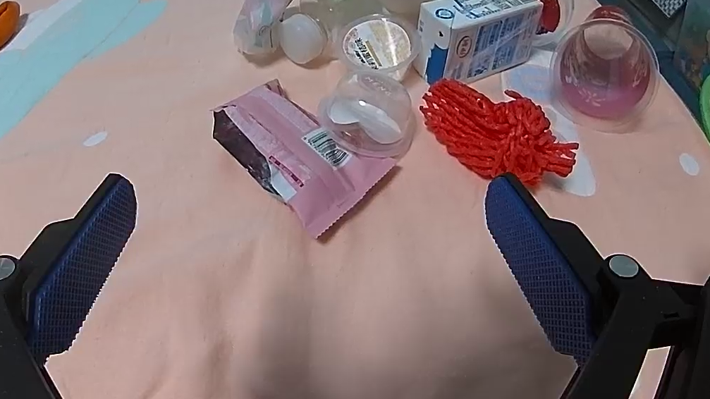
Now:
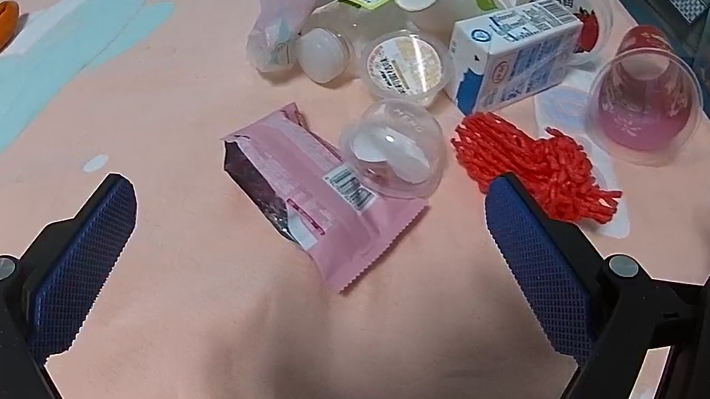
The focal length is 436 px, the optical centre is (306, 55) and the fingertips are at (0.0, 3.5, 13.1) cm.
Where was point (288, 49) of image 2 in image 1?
[271, 33]
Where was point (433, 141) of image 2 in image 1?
[403, 108]
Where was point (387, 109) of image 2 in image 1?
[359, 78]
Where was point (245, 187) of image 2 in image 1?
[232, 151]
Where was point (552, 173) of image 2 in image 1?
[510, 128]
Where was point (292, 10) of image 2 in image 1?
out of view
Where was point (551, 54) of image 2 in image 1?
[513, 32]
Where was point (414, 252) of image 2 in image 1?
[388, 206]
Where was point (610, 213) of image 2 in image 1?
[570, 164]
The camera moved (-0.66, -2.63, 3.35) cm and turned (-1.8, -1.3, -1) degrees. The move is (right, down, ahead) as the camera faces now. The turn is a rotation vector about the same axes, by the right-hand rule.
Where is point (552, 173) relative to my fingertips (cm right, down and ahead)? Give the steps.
In image 1: (510, 128)
Lens distortion: too large to triangulate
Depth by eye ≈ 20.6 cm
Right of the camera ≈ 13.5 cm
Down from the camera ≈ 6.5 cm
From the fingertips = (right, down, depth) − fingertips = (13.5, 6.5, 20.6) − (0.0, 3.5, 13.1) = (13.5, 3.0, 7.5) cm
Would the fingertips close on that exact spot? no
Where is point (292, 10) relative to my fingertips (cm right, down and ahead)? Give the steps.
In image 1: out of view, so can't triangulate
Depth by eye ≈ 31.5 cm
Right of the camera = (x − centre x) × depth ÷ focal length = (292 − 306) × 31.5 ÷ 436 = -1.0 cm
Down from the camera = (y − centre y) × depth ÷ focal length = (10 − 55) × 31.5 ÷ 436 = -3.3 cm
From the fingertips = (right, down, depth) − fingertips = (-1.0, -3.3, 31.5) − (0.0, 3.5, 13.1) = (-1.0, -6.8, 18.4) cm
Would the fingertips close on that exact spot? no
